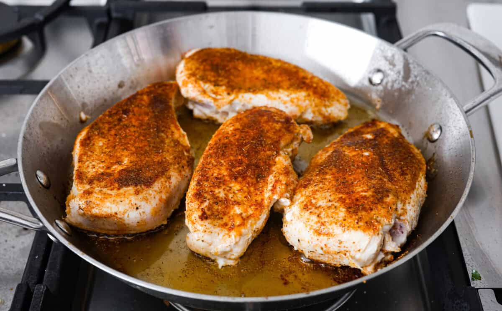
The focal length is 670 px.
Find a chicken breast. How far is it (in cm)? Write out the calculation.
Position in the image: (254, 87)
Edges: (176, 73), (348, 102)
Span in pixels = √((348 − 176)² + (102 − 73)²) = 174 px
True span ≈ 16.7 cm
Depth = focal length × true span ÷ span in pixels = 670 × 16.7 ÷ 174 = 64.3 cm
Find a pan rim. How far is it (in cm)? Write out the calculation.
Position in the image: (231, 298)
Edges: (24, 186), (470, 186)
Span in pixels = 470 − 24 = 446 px
True span ≈ 30.7 cm
Depth = focal length × true span ÷ span in pixels = 670 × 30.7 ÷ 446 = 46.1 cm
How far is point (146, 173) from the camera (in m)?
0.546
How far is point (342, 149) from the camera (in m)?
0.574
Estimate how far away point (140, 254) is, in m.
0.536
